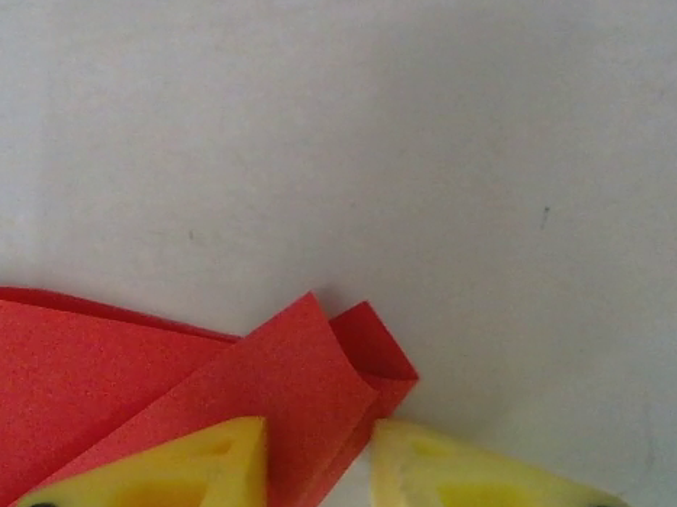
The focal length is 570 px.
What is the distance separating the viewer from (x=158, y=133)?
0.087 metres

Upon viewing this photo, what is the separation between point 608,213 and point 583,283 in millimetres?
10

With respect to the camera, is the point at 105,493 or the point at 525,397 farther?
the point at 525,397

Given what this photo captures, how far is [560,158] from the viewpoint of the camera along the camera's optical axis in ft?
0.252

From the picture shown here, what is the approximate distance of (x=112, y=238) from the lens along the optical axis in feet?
0.308

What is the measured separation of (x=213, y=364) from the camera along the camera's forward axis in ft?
0.298

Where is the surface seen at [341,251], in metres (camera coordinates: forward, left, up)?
(0.087, 0.000, 0.000)

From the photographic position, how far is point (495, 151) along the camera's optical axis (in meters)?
0.078

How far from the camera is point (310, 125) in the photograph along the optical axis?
82 millimetres

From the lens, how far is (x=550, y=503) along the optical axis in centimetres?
6.7

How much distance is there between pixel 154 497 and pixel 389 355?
3.9cm

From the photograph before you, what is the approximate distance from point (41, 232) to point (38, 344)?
20 mm

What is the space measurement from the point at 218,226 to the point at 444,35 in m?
0.044

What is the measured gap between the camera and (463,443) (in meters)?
0.082

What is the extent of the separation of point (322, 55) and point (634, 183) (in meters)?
0.045

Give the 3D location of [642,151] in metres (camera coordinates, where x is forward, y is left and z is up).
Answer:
(0.075, -0.039, 0.013)

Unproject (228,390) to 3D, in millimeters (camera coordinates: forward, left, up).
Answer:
(91, 18, -22)

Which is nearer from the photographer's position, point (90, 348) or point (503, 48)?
point (503, 48)

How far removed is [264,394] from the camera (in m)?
0.089

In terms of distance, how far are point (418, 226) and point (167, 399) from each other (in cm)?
5.0
